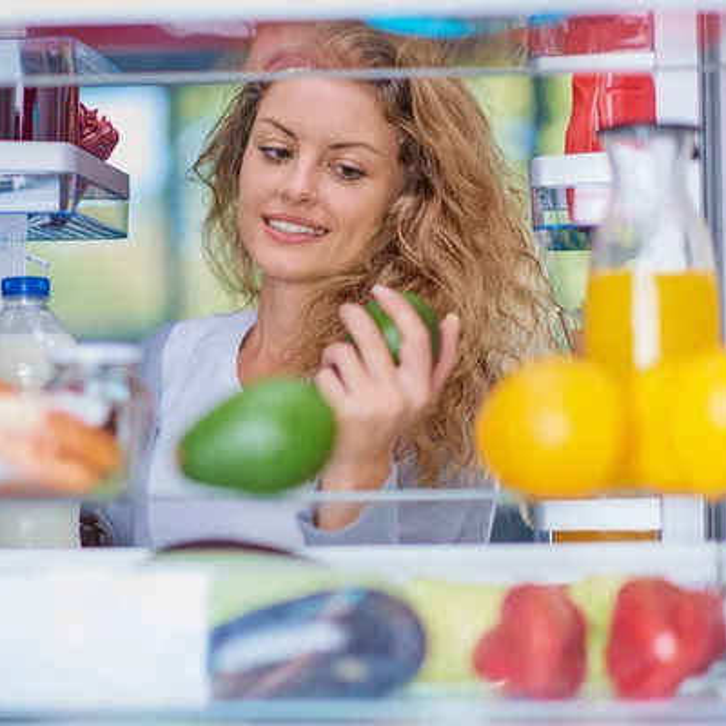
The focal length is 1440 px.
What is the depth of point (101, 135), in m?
2.17
